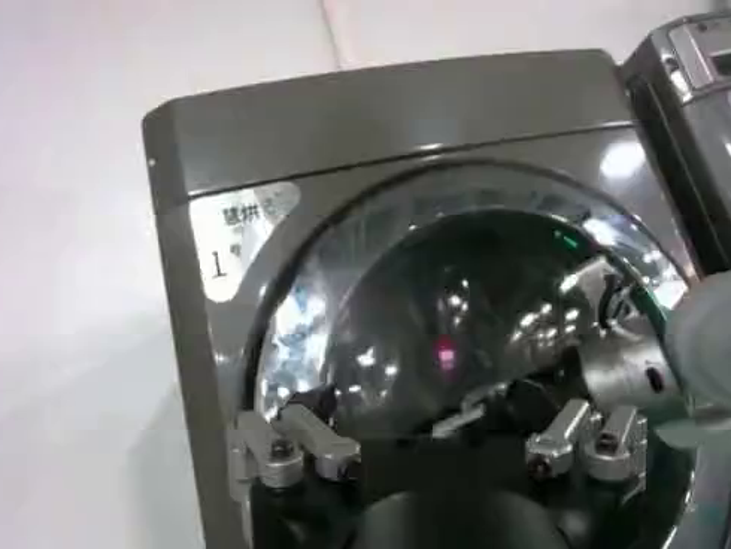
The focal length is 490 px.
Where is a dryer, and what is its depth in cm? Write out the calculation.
Location: (394, 205)
Edge pixels: (174, 331), (688, 249)
Size in the image = √((688 − 174)² + (331 − 249)²) = 520 px
Actual size ≈ 58.0 cm
Distance from the camera = focal length × actual size ÷ size in the image = 490 × 58.0 ÷ 520 = 54.7 cm
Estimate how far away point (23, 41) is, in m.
1.191
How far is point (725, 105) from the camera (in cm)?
66.2
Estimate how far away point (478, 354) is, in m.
0.548
